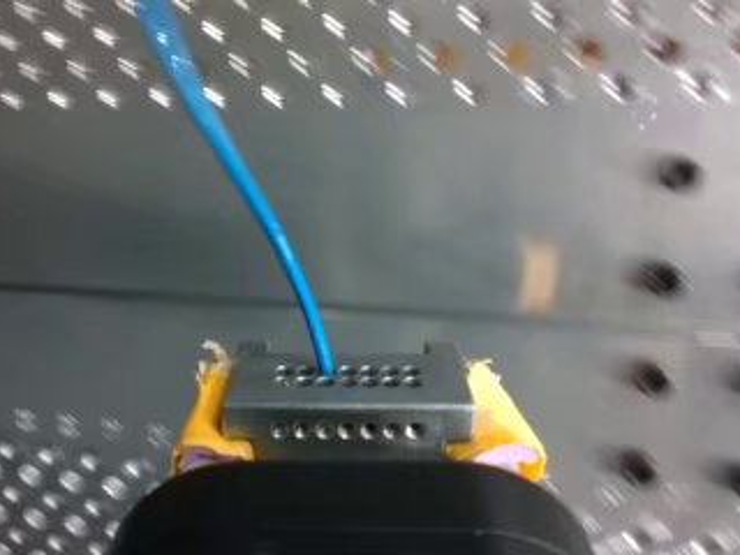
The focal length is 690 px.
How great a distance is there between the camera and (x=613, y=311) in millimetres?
207

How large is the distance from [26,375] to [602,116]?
226mm

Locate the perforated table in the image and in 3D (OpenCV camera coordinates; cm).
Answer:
(17, 486), at (-14.6, 8.7, 28.0)

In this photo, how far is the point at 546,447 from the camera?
0.726 ft

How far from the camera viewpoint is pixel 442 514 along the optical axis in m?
0.079

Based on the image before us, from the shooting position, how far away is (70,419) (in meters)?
0.266

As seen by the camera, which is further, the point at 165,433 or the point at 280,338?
the point at 165,433

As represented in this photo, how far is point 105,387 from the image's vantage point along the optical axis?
25.9 centimetres

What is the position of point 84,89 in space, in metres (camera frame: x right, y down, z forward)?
(-0.097, -0.064, 0.236)

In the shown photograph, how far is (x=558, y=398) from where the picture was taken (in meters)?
0.217

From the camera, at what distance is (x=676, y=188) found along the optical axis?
19.7 cm

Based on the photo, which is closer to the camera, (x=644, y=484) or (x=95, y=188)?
(x=644, y=484)

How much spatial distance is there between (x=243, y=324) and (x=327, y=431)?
0.425 ft

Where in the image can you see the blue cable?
[248,197]

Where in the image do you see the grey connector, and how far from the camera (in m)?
[341, 391], 0.117 m

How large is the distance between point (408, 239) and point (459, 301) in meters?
0.025

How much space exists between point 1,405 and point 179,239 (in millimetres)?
111

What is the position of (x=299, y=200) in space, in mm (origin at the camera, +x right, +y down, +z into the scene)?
(-23, -25, 225)

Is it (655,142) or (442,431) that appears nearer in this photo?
(442,431)

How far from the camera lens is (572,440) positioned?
0.717 ft
